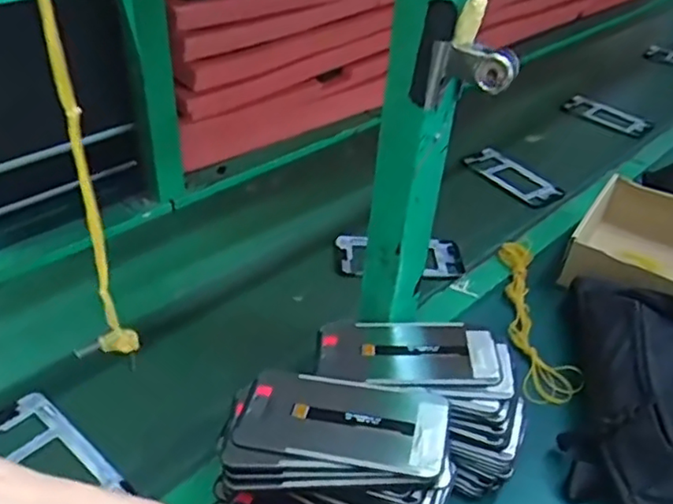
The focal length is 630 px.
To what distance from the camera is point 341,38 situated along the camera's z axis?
89.3cm

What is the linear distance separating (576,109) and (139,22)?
883 millimetres

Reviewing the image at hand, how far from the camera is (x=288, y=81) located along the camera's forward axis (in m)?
1.052

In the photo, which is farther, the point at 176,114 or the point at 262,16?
the point at 262,16

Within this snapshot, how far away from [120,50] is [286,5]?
26.7 cm

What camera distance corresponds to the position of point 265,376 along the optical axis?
52.3cm

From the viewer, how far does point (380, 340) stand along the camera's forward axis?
0.577m

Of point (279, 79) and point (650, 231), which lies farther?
point (279, 79)

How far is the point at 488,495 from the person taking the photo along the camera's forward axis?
53.1cm

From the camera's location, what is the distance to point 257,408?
1.631 ft

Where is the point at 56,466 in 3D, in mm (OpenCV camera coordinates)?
(-243, 187, 549)

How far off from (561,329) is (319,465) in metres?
0.343

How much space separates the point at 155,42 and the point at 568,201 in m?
0.629

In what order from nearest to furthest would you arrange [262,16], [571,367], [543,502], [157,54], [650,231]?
[543,502], [571,367], [157,54], [650,231], [262,16]

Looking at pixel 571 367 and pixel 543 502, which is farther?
pixel 571 367

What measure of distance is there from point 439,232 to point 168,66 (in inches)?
15.68

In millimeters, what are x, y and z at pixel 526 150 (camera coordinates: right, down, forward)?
(331, -177, 1097)

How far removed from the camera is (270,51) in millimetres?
1021

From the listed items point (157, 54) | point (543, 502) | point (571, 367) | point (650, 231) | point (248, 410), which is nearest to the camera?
point (248, 410)

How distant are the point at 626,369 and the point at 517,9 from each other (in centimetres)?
129.5

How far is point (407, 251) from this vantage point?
0.567 m

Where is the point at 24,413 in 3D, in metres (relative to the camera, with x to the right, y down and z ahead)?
(-0.286, 0.148, 0.578)

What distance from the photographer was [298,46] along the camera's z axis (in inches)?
38.27
